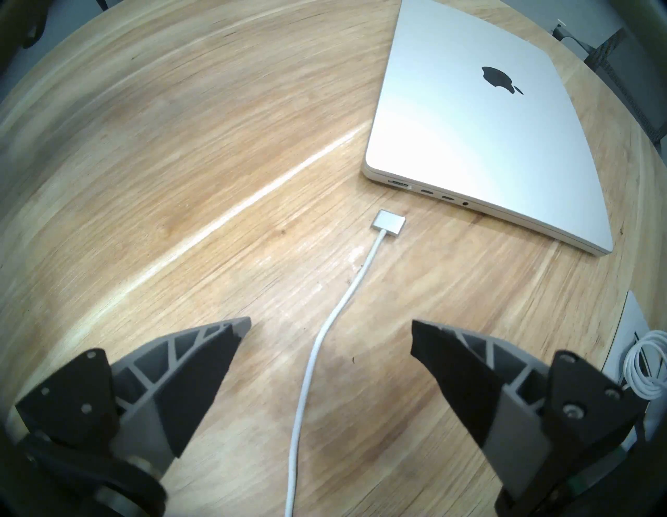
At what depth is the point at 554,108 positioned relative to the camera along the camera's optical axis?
20.9 cm

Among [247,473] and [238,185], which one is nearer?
[247,473]

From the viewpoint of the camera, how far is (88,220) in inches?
5.78

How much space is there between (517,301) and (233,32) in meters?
0.35

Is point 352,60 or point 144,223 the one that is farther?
point 352,60

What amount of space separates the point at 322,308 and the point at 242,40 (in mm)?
266

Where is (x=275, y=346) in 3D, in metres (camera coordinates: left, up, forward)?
(0.030, -0.051, 0.134)

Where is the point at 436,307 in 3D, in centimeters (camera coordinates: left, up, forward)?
(-6.4, -3.3, 14.9)

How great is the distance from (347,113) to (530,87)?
0.20 metres

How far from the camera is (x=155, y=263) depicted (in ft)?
0.47

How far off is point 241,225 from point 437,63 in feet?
0.72

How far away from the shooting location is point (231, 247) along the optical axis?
0.492 ft

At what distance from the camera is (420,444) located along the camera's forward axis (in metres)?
0.12

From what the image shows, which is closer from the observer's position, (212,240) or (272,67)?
(212,240)

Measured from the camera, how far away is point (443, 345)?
0.09m

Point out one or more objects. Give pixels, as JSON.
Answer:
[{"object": "white cord", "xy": [322, 334]}]

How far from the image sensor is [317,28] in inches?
9.24

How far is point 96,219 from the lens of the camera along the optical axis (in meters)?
0.15
